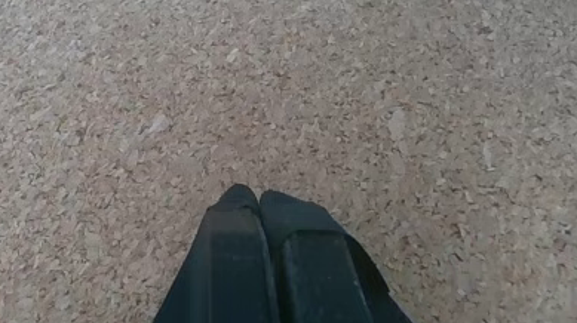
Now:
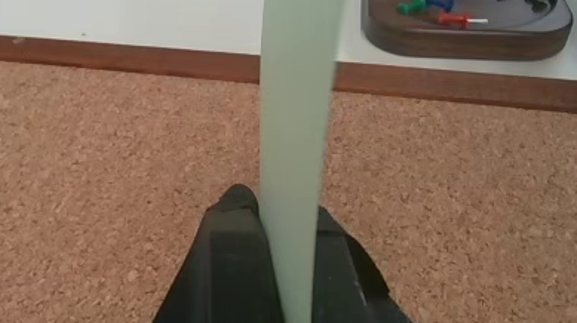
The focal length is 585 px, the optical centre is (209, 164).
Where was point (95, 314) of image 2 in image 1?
[140, 9]
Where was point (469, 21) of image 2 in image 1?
out of view
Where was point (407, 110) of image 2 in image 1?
out of view
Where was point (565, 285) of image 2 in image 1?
out of view
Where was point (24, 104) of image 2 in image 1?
out of view
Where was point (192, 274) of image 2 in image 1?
on the gripper
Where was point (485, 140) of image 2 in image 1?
out of view
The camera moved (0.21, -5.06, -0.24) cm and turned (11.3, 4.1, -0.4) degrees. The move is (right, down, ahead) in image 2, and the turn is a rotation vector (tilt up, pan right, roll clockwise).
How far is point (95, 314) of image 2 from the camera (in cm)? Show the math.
Same point in image 1: (140, 9)
Lens distortion: small
Corrected for the turn = (140, 9) rotated by (-11.3, -4.1, 0.4) degrees = (101, 126)
Parallax in y = 126 - 314 = -188 px
Pixels from centre = 126 - 164 = -38 px
Depth = (focal length * move down - pixels from centre * move ahead) / parallax = (585 * (-5.06) - (-38) * (-0.24)) / (-188) = (-2960.1 - 9.12) / (-188) = -2969.22 / (-188) = 15.8 cm
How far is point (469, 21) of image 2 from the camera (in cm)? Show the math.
Same point in image 1: out of view, so can't triangulate
Estimated depth: about 26.0 cm
